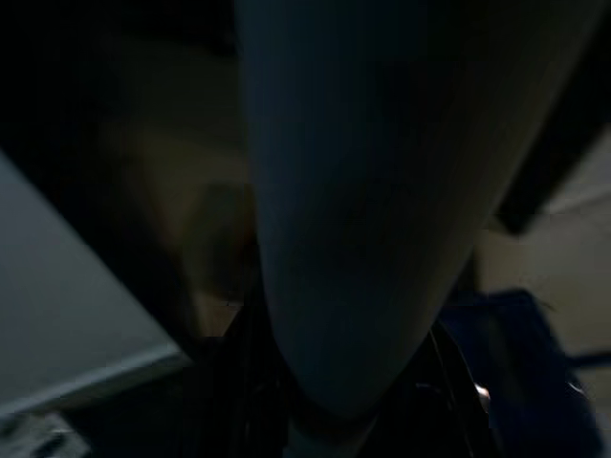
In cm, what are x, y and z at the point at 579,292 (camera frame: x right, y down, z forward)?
(59.1, 13.6, 82.4)

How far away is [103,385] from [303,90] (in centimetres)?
76.7

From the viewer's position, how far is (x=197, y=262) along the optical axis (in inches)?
33.92

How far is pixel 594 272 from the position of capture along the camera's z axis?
0.85 m

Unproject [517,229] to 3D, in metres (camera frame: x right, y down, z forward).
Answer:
(0.475, 0.000, 0.860)

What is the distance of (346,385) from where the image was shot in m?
0.07

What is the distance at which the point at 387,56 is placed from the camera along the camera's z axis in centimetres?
4.5

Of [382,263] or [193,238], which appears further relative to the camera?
[193,238]

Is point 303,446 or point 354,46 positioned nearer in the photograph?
point 354,46

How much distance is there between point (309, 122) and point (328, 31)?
0.035 feet

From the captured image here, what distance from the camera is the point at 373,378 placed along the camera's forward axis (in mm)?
67

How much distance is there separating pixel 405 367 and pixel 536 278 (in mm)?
928

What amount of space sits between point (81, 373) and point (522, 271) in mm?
892

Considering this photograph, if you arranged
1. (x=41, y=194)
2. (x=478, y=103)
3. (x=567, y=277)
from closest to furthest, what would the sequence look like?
(x=478, y=103), (x=41, y=194), (x=567, y=277)

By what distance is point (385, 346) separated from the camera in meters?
0.06

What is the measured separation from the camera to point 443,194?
4.8cm

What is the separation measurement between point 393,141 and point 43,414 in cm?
80.7

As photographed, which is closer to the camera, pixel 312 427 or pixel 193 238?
pixel 312 427

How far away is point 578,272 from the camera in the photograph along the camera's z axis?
85.7 cm

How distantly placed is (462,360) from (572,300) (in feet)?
3.06

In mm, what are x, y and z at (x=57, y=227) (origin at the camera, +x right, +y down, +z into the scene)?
(-237, -2, 371)

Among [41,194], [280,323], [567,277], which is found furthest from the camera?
[567,277]

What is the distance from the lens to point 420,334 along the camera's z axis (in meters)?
0.07
